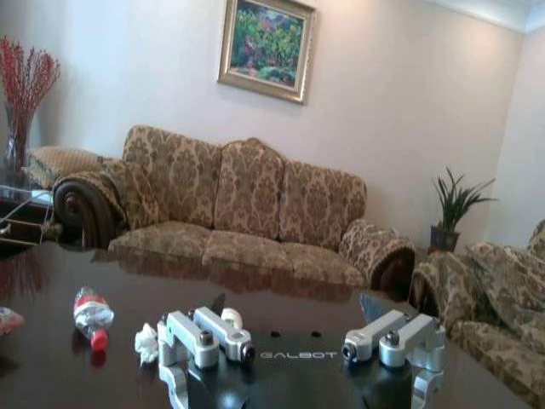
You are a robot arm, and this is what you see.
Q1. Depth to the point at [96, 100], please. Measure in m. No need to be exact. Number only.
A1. 2.4

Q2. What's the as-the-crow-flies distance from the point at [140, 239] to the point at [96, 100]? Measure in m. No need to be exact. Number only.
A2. 1.4

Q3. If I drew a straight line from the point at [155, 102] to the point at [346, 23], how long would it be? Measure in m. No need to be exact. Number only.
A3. 1.9

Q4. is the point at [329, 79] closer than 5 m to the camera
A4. yes

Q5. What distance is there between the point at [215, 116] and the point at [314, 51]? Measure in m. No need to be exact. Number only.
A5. 1.1

